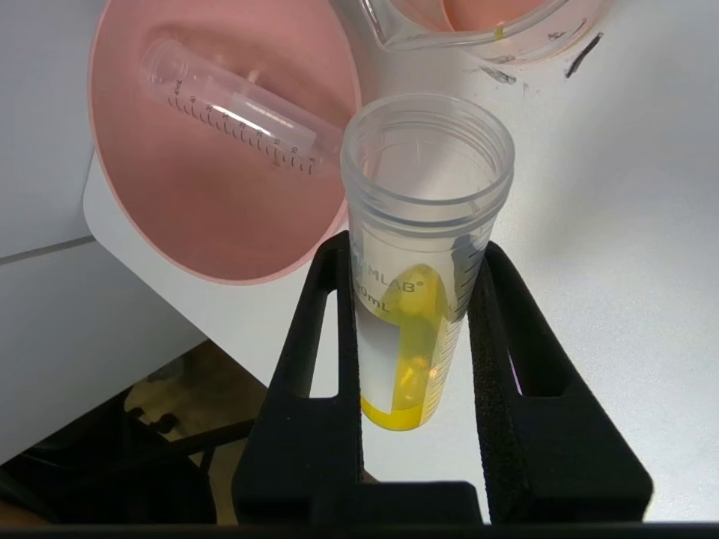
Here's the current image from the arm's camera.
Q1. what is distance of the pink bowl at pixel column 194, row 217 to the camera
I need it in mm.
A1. About 266 millimetres

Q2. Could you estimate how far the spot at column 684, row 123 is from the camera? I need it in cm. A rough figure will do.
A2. About 20 centimetres

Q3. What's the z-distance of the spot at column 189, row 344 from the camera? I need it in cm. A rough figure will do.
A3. About 88 centimetres

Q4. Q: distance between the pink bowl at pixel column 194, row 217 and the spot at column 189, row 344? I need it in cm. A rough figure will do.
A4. About 68 centimetres

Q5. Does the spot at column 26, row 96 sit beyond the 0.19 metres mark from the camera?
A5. Yes

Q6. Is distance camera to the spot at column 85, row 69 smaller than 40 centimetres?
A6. Yes

